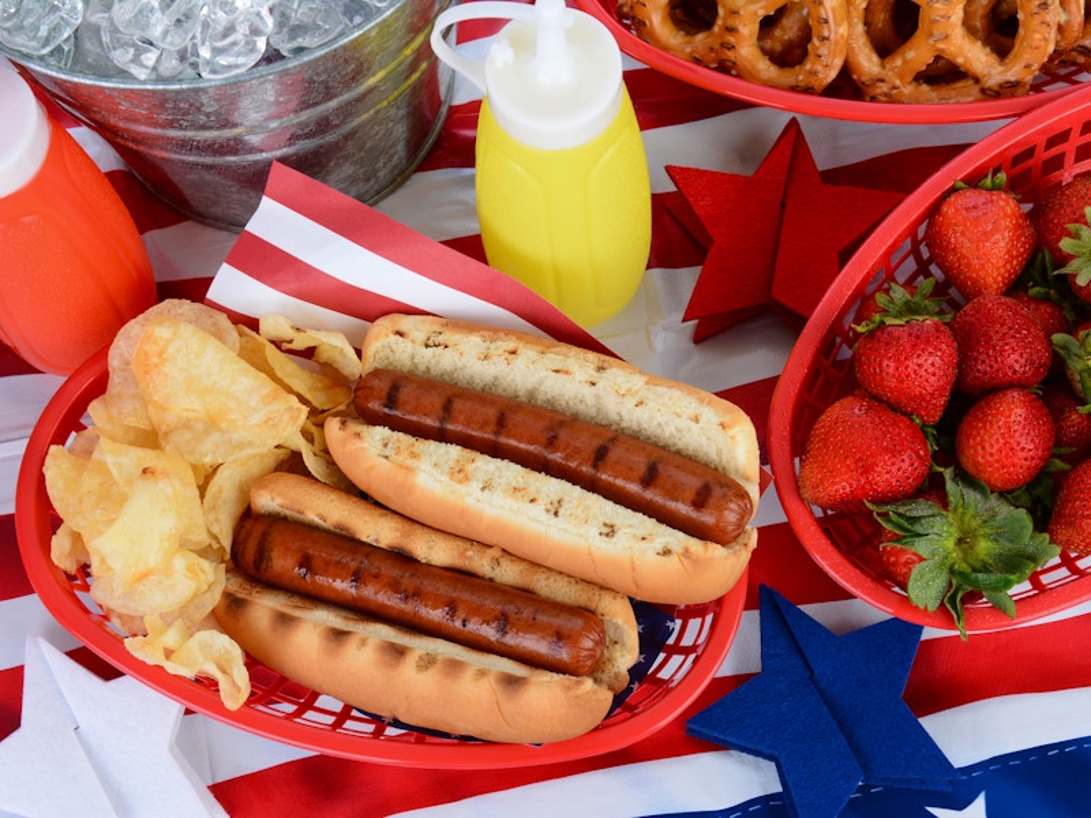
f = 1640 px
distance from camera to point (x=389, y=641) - 53.7 centimeters
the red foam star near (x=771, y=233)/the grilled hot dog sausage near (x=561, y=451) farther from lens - the red foam star
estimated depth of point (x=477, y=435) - 54.1 centimeters
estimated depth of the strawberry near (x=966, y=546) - 53.9 centimeters
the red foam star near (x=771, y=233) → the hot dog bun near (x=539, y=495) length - 15.1 centimeters
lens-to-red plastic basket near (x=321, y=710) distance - 55.7 centimeters
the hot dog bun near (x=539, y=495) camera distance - 53.8 centimeters
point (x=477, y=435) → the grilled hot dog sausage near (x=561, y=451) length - 2.9 centimeters
